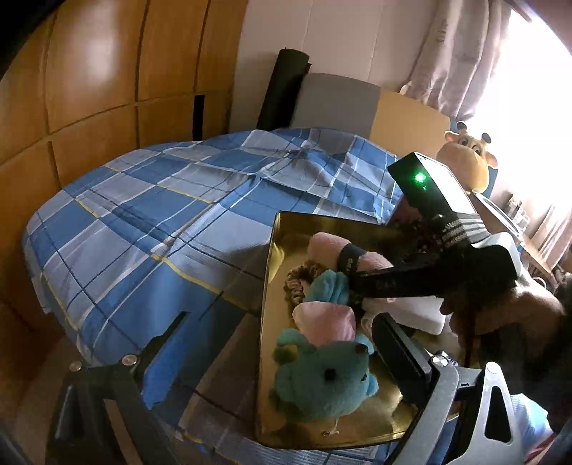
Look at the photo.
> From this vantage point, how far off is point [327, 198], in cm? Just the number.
44.6
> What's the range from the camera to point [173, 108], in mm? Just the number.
755
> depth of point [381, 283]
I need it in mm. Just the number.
150
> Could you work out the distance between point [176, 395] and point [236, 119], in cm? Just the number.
147.4
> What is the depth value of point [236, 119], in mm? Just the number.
1227
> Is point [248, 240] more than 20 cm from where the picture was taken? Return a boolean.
True
